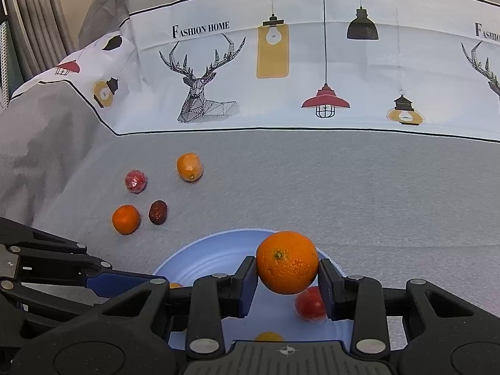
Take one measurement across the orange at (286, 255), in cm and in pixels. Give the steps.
Physical size ≈ 3.4 cm
Opposite edges: (284, 231), (291, 294)
Size in pixels = √((291 - 284)² + (294 - 231)²) = 63 px
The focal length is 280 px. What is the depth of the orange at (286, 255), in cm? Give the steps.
Distance = focal length × physical size / size in pixels = 280 × 3.4 / 63 = 15.1 cm
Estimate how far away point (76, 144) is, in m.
0.401
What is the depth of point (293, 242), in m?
0.146
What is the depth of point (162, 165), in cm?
40.1
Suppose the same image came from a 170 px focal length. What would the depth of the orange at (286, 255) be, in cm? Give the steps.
Distance = focal length × physical size / size in pixels = 170 × 3.4 / 63 = 9.2 cm
